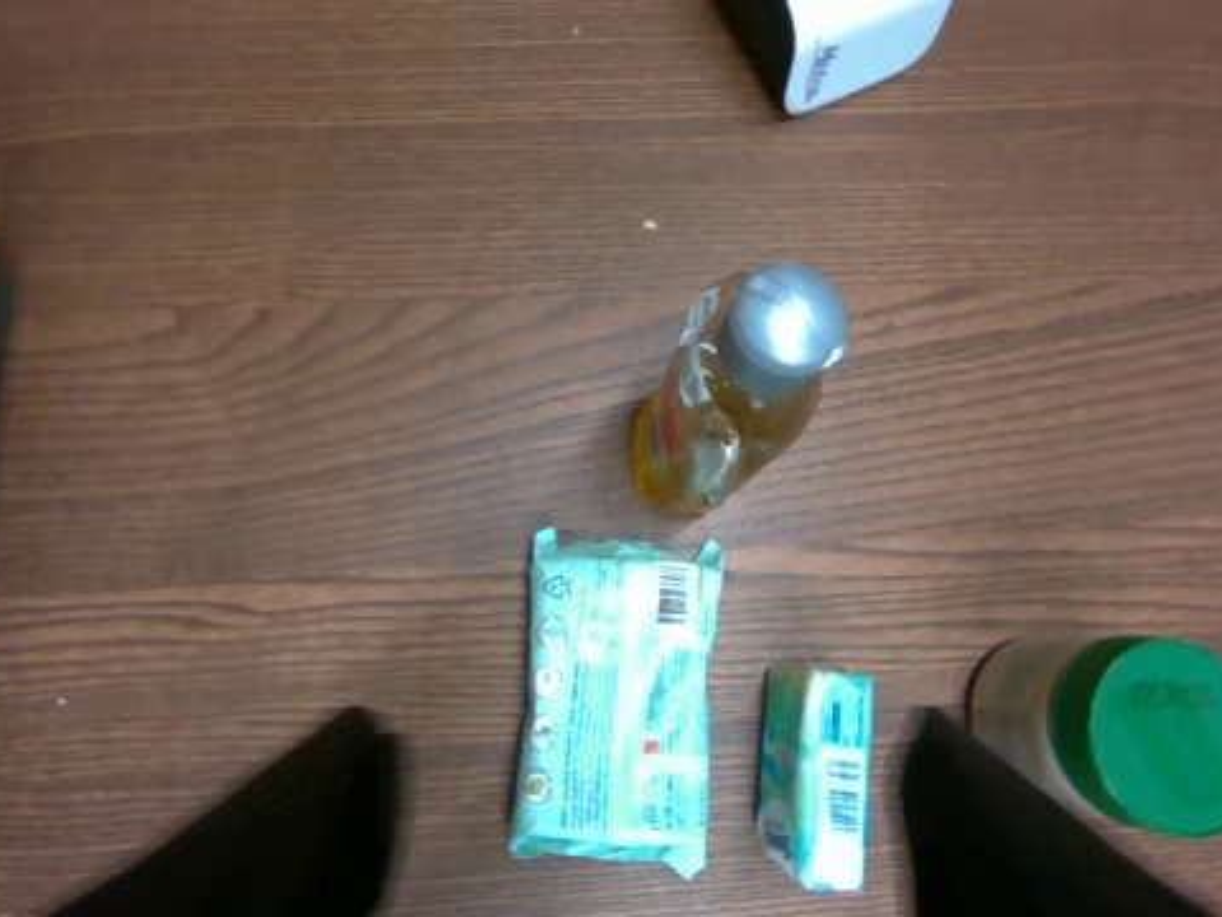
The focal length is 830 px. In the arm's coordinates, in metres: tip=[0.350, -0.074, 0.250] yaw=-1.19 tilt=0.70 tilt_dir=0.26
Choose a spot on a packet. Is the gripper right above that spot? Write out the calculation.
Packet: at (627, 599)
Going straight down, the gripper lands at: (556, 686)
Error right in the picture ≈ 0.027 m
Error up in the picture ≈ 0.033 m
Picture right, in the arm's axes = (cos(yaw), sin(yaw)) = (cos(-1.19), sin(-1.19)) = (0.372, -0.928)
Picture up, in the arm's axes = (-sin(yaw), cos(yaw)) = (0.928, 0.372)
Move = error right · picture right + error up · picture up = 0.027 · (0.372, -0.928) + 0.033 · (0.928, 0.372) = (0.041, -0.013) m
New position = tip + move = (0.350, -0.074) + (0.041, -0.013) = (0.391, -0.087) m
Length of the move = √(0.041² + (-0.013)²) = 0.043 m
Lined up (within 0.02 m)? 0.043 ≥ 0.02, so no
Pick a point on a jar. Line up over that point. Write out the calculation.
Jar: at (1123, 717)
Going straight down, the gripper lands at: (556, 686)
Error right in the picture ≈ 0.190 m
Error up in the picture ≈ -0.007 m
Picture right, in the arm's axes = (cos(yaw), sin(yaw)) = (cos(-1.19), sin(-1.19)) = (0.372, -0.928)
Picture up, in the arm's axes = (-sin(yaw), cos(yaw)) = (0.928, 0.372)
Move = error right · picture right + error up · picture up = 0.190 · (0.372, -0.928) + (-0.007) · (0.928, 0.372) = (0.064, -0.179) m
New position = tip + move = (0.350, -0.074) + (0.064, -0.179) = (0.414, -0.253) m
Length of the move = √(0.064² + (-0.179)²) = 0.190 m
Lined up before the move (within 0.02 m)? 0.190 ≥ 0.02, so no
